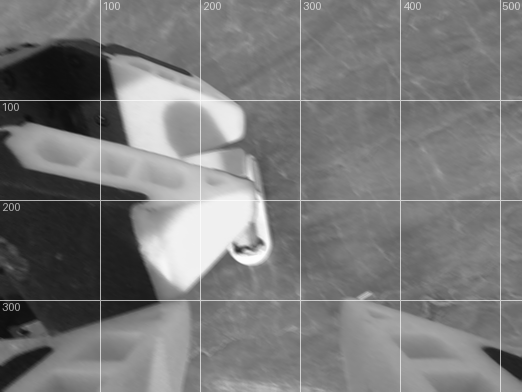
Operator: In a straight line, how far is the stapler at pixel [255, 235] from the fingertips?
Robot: The distance from the fingertips to the stapler at pixel [255, 235] is 11.2 cm.
